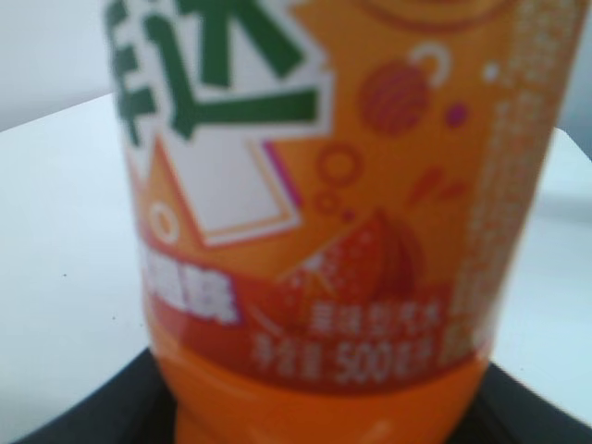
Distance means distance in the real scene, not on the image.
### Can you estimate how far the point at (x=67, y=388) is from the point at (x=543, y=259)?
Roughly 0.36 m.

### What distance is there between the point at (x=553, y=208) and the point at (x=13, y=199)?
Roughly 0.52 m.

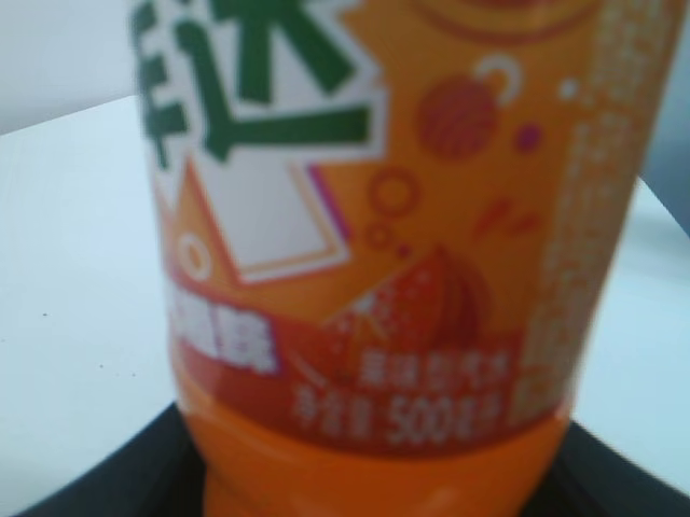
### Can you estimate how far the point at (x=671, y=325) is from the point at (x=33, y=407)?
Roughly 0.39 m.

### What distance is there between the point at (x=628, y=276) and the point at (x=17, y=110)?
Roughly 0.62 m.

